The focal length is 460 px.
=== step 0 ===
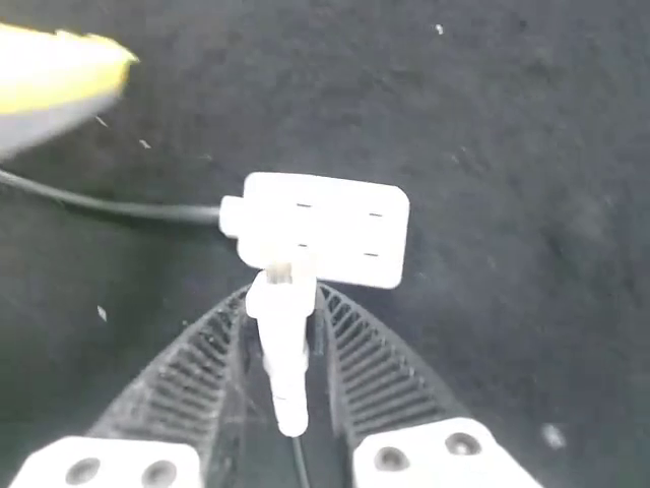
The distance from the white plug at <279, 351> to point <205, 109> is 3 inches.
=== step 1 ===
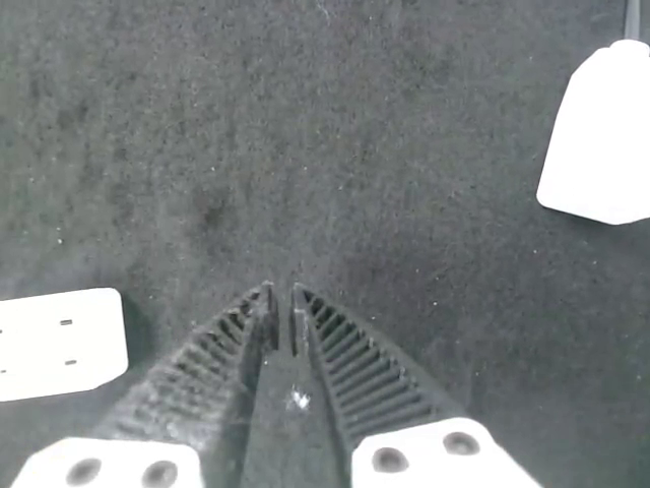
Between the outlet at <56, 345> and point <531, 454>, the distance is 6 inches.
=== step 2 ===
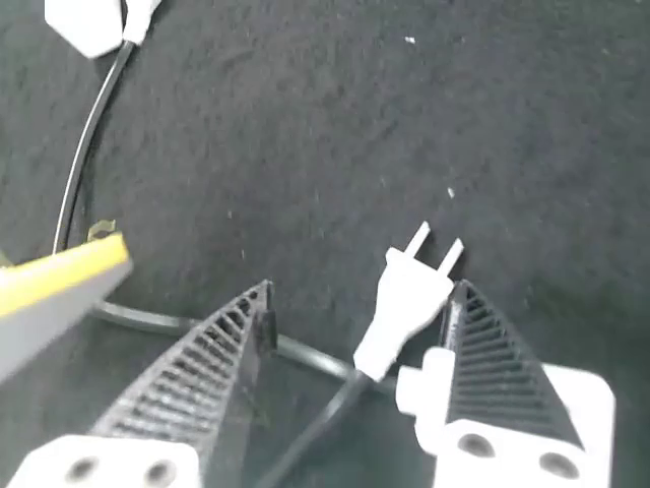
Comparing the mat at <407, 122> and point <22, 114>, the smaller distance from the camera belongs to the mat at <407, 122>.
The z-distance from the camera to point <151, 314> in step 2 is 7 inches.
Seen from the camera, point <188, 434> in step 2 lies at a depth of 3 inches.
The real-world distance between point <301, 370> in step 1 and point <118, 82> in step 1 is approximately 5 inches.
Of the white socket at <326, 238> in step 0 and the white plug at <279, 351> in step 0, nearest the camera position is the white plug.
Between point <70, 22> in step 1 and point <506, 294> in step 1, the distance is 7 inches.
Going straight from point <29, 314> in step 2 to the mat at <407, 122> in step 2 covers 5 inches.
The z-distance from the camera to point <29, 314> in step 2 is 5 inches.
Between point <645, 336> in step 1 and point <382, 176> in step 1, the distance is 4 inches.
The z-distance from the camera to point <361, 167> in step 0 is 6 inches.
